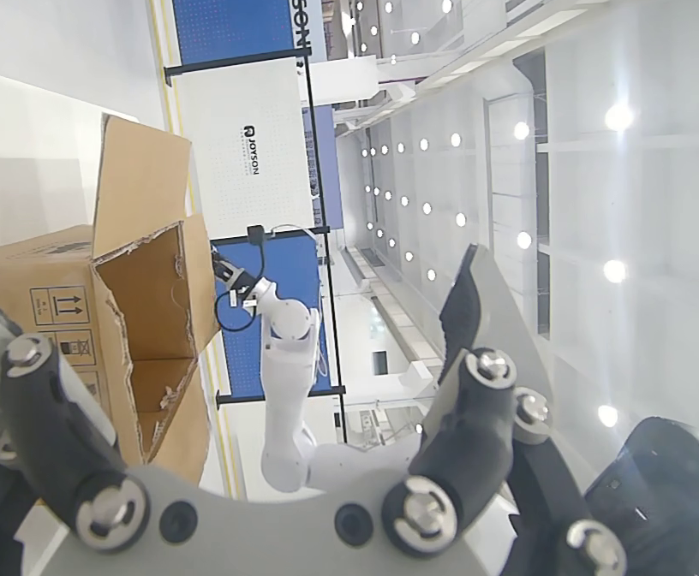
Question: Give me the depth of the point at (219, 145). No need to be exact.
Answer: 3.0 meters

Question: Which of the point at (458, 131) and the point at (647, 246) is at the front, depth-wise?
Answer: The point at (647, 246)

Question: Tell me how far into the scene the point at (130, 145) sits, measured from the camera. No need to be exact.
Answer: 0.3 meters

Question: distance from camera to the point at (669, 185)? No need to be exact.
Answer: 3.7 meters

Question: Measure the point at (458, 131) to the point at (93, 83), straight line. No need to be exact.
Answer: 5.2 meters

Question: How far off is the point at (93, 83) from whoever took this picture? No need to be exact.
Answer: 1.7 meters

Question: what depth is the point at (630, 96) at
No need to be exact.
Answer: 3.7 meters

